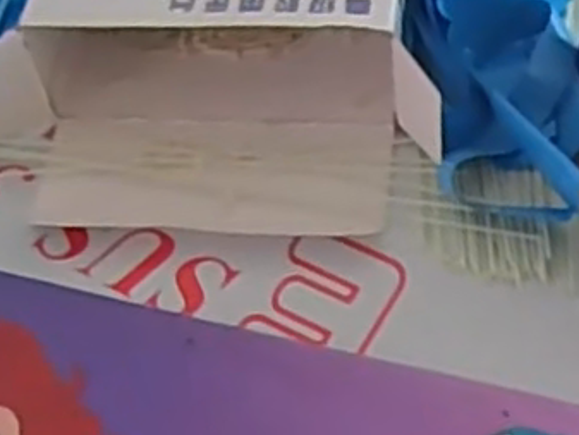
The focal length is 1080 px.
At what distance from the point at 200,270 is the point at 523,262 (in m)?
0.177

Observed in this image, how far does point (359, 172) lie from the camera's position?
2.047 feet

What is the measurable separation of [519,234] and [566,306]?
4.9 centimetres

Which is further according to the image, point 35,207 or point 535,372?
point 35,207

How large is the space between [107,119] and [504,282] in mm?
263

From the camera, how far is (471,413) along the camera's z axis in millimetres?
529

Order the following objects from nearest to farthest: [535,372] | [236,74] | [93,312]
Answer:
1. [535,372]
2. [93,312]
3. [236,74]

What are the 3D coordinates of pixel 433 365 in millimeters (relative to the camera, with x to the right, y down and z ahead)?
(74, 76, 548)

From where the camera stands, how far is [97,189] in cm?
64.0

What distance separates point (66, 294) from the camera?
606mm

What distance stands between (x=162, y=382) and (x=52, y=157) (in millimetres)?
174

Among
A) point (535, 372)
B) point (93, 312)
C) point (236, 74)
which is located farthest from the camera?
point (236, 74)

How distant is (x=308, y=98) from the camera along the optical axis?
2.160 ft

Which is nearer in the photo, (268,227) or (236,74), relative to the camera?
(268,227)

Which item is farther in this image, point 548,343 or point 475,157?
point 475,157

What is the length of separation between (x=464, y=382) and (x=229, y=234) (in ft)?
0.524

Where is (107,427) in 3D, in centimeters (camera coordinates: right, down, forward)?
(-9.2, 10.6, 54.9)

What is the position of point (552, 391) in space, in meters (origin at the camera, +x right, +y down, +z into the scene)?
(0.131, 0.087, 0.531)

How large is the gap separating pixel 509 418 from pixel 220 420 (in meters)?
0.145

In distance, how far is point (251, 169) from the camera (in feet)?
2.072

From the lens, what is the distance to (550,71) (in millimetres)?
613

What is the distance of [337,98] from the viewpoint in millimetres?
654

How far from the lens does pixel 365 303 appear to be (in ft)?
1.890
